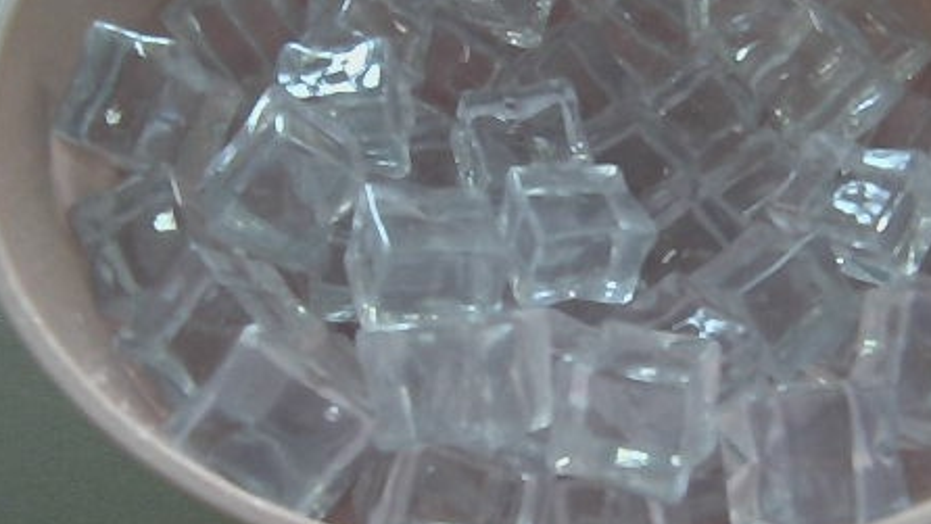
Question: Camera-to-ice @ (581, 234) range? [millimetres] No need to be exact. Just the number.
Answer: 183

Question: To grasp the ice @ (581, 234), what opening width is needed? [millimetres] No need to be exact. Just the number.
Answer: 29

